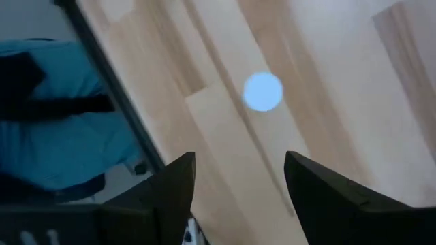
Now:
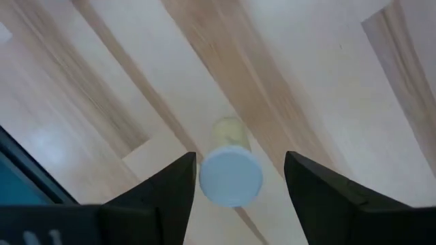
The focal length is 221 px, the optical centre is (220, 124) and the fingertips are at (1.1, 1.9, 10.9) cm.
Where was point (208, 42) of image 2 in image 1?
[261, 26]
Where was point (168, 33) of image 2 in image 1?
[234, 15]
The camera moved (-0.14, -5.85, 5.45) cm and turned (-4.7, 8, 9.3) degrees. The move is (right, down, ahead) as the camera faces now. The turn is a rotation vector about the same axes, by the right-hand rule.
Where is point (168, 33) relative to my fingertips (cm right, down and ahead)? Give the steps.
In image 1: (234, 15)
Lens distortion: small
Without the rotation = (234, 15) rotated by (4.7, -8, -9.3) degrees = (183, -8)
Shift in y = -8 - 33 = -41 px
Pixels from centre = -8 - 124 = -132 px
Depth = (focal length * move down - pixels from centre * move ahead) / shift = (221 * (-5.85) - (-132) * 5.45) / (-41) = (-1292.85 - (-719.4)) / (-41) = -573.45 / (-41) = 14.0 cm
Right of the camera = (x - centre x) * depth / focal length = (168 - 220) * 14.0 / 221 = -3.3 cm
Down from the camera = (y - centre y) * depth / focal length = (33 - 124) * 14.0 / 221 = -5.8 cm
Offset = (right, down, depth) - fingertips = (-3.3, -5.8, 14.0) - (1.1, 1.9, 10.9) = (-4.4, -7.7, 3.1) cm
Between the fingers? no
